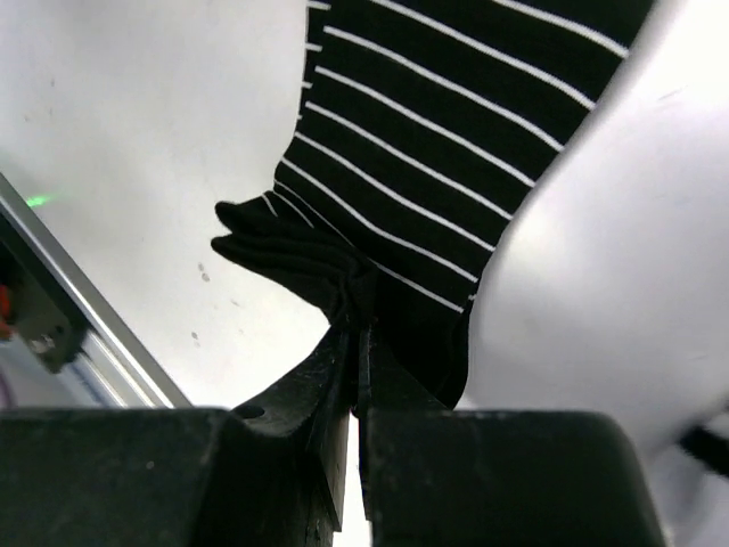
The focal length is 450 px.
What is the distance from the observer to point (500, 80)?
11.8 cm

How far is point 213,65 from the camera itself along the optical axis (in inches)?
6.51

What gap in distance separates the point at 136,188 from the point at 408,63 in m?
0.150

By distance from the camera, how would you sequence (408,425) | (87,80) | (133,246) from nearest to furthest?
(408,425) → (87,80) → (133,246)

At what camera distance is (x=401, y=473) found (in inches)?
1.25

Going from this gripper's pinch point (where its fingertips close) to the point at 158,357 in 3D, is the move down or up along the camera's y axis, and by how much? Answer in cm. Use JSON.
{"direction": "down", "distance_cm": 3.1}

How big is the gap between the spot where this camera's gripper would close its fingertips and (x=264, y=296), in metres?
0.063

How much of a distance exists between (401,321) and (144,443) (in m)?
0.119

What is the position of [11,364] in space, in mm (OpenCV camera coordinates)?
(-289, 74, 353)

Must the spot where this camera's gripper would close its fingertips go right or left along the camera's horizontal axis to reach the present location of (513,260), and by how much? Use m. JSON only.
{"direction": "right", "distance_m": 0.048}

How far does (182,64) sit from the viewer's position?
0.172m

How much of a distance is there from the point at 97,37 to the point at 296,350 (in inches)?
6.26

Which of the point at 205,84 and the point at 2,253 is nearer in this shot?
the point at 205,84

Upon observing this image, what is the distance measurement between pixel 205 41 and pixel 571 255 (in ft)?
0.483

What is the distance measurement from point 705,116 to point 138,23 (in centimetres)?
19.5

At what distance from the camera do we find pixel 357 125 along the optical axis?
0.464ft

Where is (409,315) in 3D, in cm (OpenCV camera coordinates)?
(1.2, 1.4, 14.8)

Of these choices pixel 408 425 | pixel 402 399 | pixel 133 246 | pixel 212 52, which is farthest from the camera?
pixel 133 246

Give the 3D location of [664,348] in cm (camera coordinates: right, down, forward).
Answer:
(8.2, 2.2, 12.5)

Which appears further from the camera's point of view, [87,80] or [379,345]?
[87,80]

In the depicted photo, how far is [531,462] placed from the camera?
0.032 m

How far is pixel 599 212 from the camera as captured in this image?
121mm

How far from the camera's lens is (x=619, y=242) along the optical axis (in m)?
0.121

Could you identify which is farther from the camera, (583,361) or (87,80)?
(87,80)

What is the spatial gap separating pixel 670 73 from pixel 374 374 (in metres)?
0.097

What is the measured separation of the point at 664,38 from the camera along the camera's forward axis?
4.01 inches

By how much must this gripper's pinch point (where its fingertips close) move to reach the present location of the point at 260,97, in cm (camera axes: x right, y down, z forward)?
(-3.6, -8.1, 1.1)
